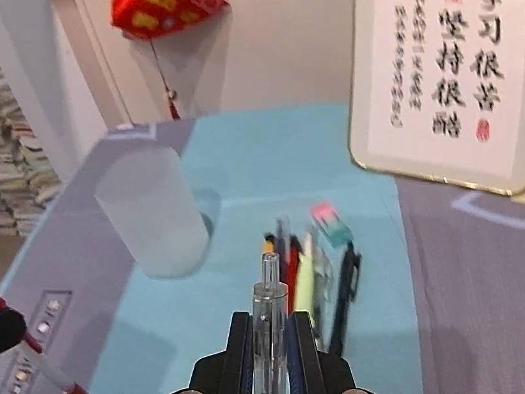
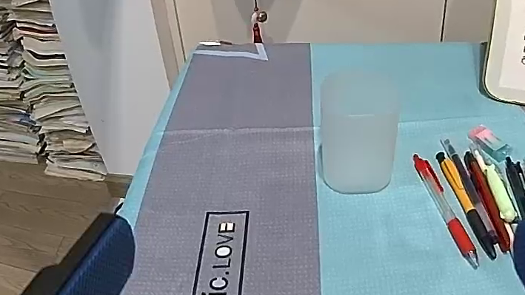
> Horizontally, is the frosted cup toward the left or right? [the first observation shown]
left
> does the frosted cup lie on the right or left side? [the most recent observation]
right
